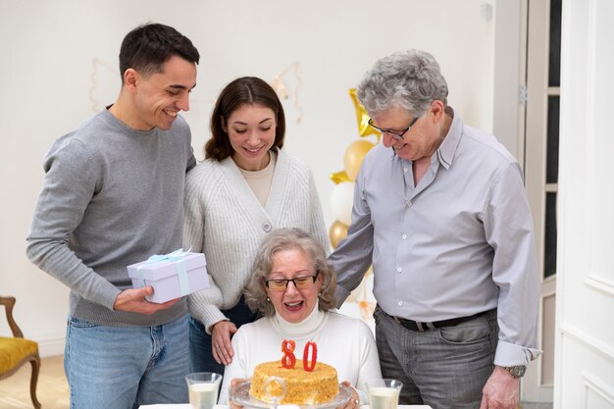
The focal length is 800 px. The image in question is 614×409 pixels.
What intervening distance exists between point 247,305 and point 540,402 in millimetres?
2713

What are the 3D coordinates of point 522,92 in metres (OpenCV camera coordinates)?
(1.18, -0.61, 4.36)

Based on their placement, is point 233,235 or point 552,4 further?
point 552,4

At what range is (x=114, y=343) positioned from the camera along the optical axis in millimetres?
2158

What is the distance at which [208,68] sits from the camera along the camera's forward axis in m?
5.71

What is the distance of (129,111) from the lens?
2150 millimetres

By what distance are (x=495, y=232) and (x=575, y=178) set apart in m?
0.50

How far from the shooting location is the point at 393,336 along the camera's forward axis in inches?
87.8

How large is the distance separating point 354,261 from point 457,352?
18.7 inches

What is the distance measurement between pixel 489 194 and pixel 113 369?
43.4 inches

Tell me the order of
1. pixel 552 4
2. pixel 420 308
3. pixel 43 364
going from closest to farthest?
pixel 420 308
pixel 552 4
pixel 43 364

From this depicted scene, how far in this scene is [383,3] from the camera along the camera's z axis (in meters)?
5.76

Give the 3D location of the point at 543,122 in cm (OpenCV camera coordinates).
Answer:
(131, -46, 440)

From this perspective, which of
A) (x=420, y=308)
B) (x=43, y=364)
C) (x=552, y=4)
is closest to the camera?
(x=420, y=308)

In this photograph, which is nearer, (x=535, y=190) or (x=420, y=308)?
(x=420, y=308)

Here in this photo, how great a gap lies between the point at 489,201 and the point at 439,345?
41 cm

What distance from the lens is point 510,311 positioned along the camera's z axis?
2.03 metres

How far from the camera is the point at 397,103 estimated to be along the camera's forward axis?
6.54 feet

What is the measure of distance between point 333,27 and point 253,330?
3.86 m

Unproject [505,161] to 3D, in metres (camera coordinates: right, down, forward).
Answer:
(0.51, -0.11, 2.05)

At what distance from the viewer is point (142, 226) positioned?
2.17 metres

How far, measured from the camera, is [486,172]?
2047 millimetres

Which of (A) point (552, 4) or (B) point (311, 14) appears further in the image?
(B) point (311, 14)
